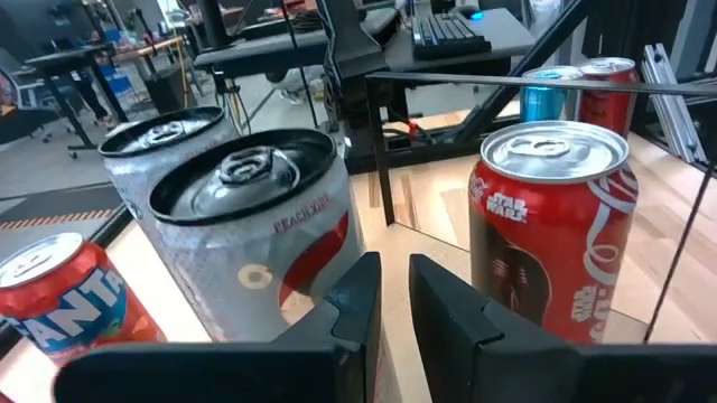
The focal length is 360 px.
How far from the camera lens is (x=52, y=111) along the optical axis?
436.2cm

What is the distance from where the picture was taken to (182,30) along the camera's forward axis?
4.445 meters

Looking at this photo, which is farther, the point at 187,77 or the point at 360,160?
the point at 187,77

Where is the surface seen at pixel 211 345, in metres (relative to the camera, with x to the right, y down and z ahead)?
(-0.015, 0.014, 0.035)

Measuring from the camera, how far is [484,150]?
159 mm

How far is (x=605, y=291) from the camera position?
15.1 cm

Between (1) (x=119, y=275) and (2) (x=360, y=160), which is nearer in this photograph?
(1) (x=119, y=275)

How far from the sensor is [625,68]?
343mm

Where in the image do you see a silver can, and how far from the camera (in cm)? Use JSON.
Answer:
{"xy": [259, 236], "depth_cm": 10.3}

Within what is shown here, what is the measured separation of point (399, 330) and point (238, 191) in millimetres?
167

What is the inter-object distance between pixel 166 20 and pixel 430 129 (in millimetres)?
5010

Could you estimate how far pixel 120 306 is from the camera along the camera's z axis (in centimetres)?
26.5

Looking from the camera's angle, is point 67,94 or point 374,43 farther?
point 67,94

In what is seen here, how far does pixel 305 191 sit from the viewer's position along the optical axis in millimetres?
103

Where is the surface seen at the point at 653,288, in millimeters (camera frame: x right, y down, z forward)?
(227, 65, 279)

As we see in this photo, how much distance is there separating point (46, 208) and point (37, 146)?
6.861 feet

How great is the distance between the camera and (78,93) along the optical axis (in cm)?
367.2

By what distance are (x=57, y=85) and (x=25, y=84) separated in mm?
769
